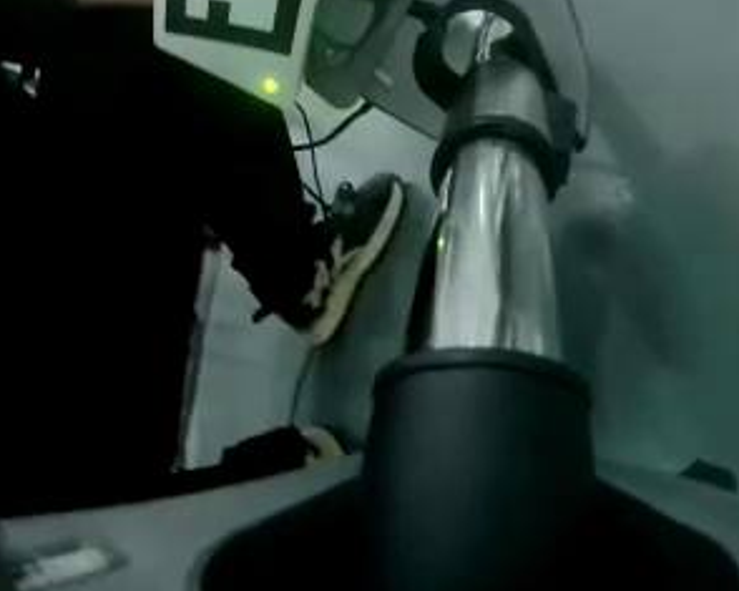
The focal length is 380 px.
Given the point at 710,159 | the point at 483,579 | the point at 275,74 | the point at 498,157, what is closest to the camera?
the point at 483,579

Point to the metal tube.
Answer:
(481,252)

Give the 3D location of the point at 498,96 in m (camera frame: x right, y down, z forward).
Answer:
(0.045, -0.074, 0.122)

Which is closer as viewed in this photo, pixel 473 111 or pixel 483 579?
pixel 483 579

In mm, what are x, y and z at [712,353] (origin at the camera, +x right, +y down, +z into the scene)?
(218, 45, 181)

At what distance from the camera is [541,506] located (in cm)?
7.0

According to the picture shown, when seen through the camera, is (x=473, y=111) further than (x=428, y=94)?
No

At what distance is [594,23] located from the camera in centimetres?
31.2

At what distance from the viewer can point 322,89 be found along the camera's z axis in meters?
0.188

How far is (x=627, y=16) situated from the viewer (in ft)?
0.895

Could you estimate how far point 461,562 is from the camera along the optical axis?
7.0 centimetres

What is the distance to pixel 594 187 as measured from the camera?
28.6cm

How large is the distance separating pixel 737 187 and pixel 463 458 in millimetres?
275

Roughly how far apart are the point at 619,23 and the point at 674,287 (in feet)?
0.993

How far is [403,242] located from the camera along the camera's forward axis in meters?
0.564

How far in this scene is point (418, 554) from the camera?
74 millimetres

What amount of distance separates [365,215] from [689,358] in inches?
19.31

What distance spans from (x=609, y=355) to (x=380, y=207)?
0.413m
